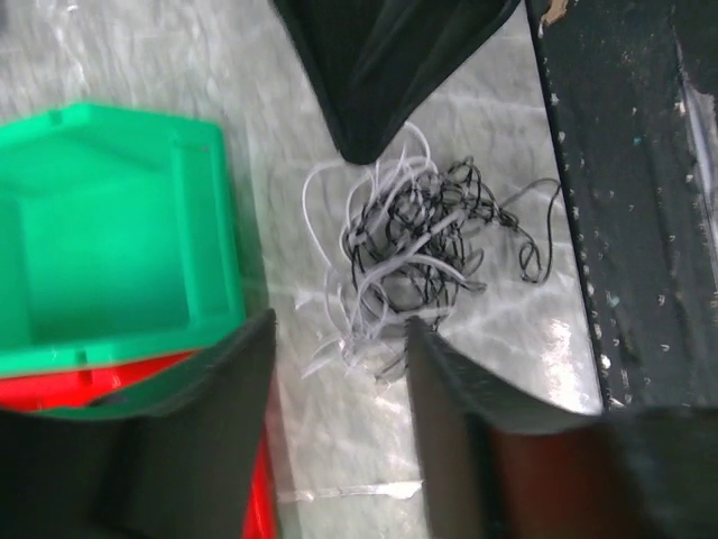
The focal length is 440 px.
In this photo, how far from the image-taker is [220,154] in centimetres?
24.1

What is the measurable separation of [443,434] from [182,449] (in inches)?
1.78

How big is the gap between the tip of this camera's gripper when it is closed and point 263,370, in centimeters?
3.2

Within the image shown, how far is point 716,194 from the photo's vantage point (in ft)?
0.714

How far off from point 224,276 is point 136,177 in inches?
4.15

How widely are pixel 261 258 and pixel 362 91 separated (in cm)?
15.0

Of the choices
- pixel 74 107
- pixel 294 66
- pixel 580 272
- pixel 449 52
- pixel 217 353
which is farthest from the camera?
pixel 294 66

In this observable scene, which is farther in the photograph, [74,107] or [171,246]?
[171,246]

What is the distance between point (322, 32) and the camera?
0.397 feet

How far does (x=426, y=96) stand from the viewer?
142 mm

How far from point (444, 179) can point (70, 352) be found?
0.205 metres

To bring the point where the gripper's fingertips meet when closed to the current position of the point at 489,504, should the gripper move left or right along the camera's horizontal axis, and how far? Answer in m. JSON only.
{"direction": "right", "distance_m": 0.024}

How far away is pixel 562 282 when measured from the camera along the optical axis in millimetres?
235

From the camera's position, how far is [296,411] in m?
0.263

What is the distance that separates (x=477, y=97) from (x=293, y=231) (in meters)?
0.130

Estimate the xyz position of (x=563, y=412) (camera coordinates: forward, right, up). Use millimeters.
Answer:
(73, 35, -24)

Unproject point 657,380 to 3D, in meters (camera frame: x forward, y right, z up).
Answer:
(0.225, 0.156, -0.056)

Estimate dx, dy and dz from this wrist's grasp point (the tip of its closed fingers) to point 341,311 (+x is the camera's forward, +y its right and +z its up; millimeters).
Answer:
(109, -3, -5)

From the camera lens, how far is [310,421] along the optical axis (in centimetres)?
26.1

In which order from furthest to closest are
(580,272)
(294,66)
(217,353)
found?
1. (294,66)
2. (580,272)
3. (217,353)

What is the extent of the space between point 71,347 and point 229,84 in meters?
0.175

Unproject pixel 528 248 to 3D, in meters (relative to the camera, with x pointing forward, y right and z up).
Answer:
(0.238, 0.093, 0.013)

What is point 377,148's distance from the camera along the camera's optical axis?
161mm

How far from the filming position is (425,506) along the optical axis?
0.333 ft

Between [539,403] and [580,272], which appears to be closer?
[539,403]

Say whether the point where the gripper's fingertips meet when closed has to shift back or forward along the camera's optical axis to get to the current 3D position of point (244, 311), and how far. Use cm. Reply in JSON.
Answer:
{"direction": "forward", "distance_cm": 9.1}
